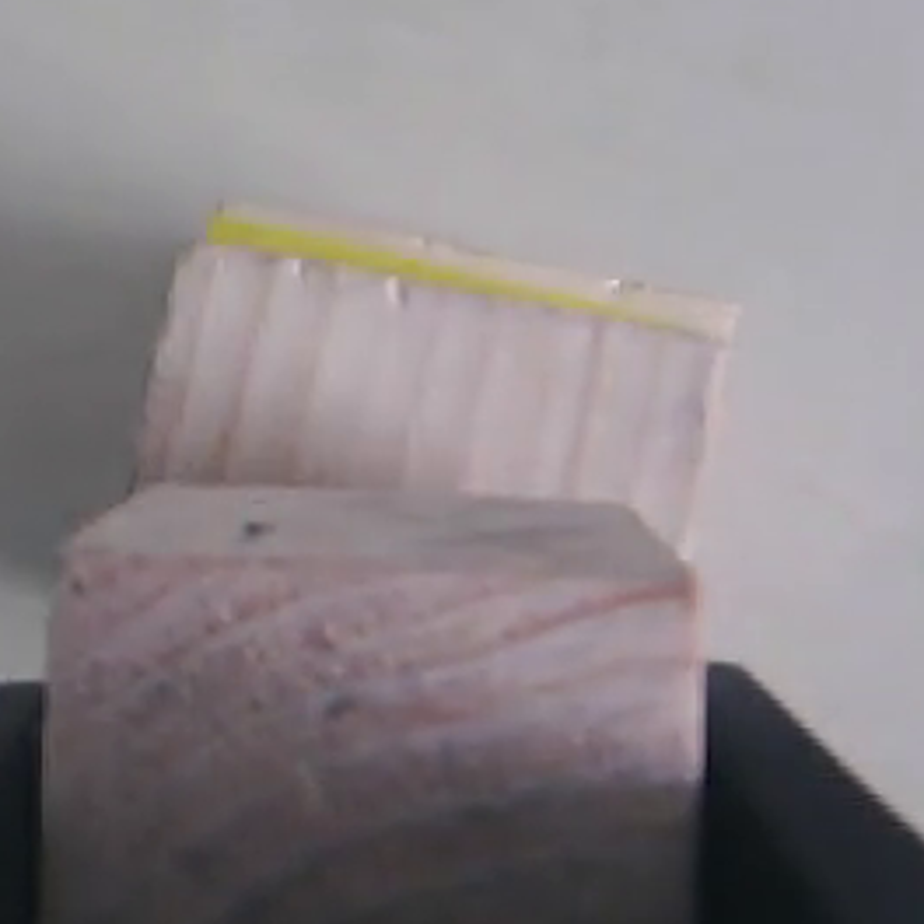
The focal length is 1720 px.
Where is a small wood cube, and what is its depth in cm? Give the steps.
Pixel: (372, 740)
Opposite edges: (47, 846), (691, 872)
Apparent size = sqrt((691 - 47)^2 + (872 - 846)^2) = 645 px
Physical size ≈ 3.7 cm
Distance = focal length * physical size / apparent size = 1720 * 3.7 / 645 = 9.9 cm
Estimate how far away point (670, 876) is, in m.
0.10
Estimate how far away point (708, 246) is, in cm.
33.9
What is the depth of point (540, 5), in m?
0.34
